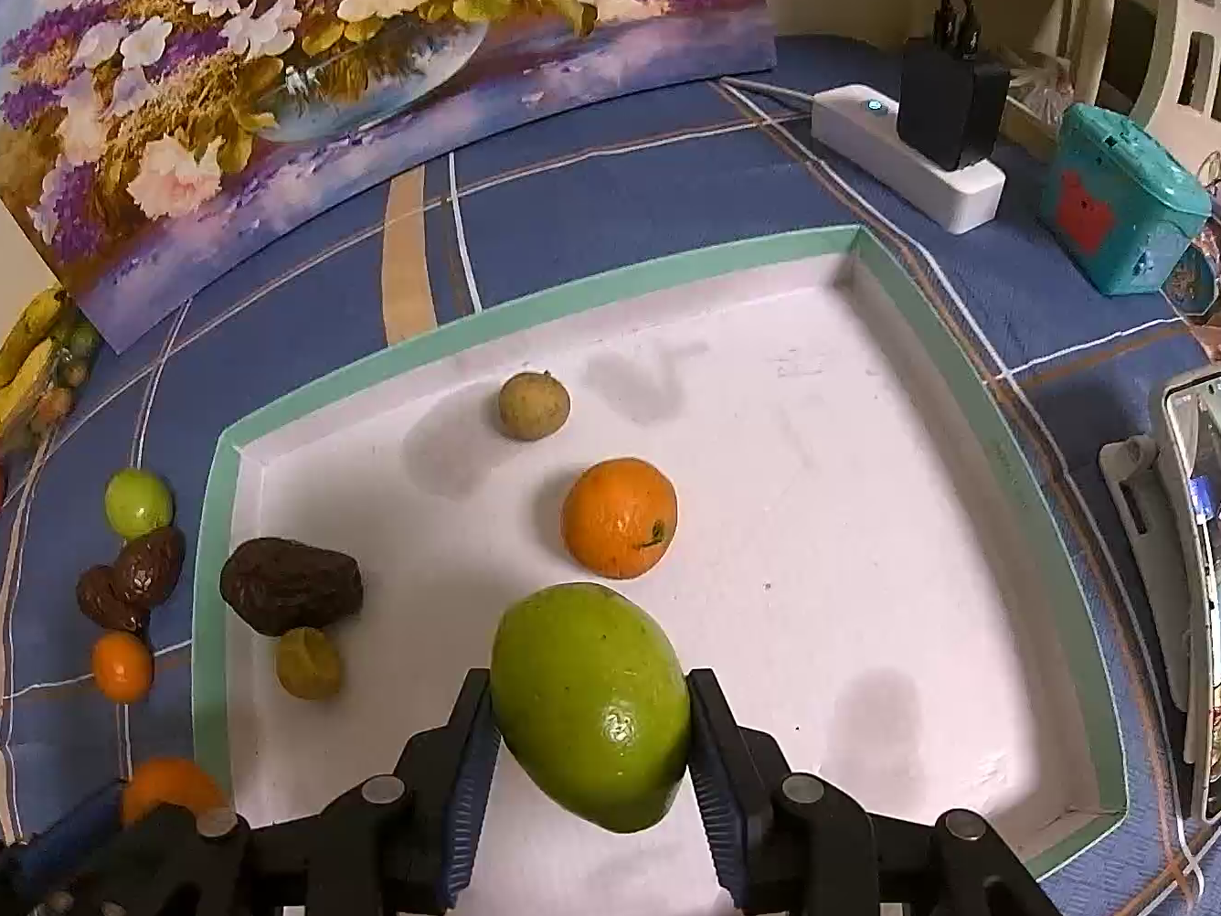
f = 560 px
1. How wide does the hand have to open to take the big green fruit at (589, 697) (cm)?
3.6 centimetres
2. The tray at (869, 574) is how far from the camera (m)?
0.158 metres
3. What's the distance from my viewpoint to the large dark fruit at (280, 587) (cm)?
17.4 centimetres
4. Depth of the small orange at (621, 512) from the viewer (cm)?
15.0 centimetres
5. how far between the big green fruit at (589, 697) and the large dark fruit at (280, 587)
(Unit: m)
0.133 metres
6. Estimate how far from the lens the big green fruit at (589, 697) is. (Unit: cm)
9.5 centimetres
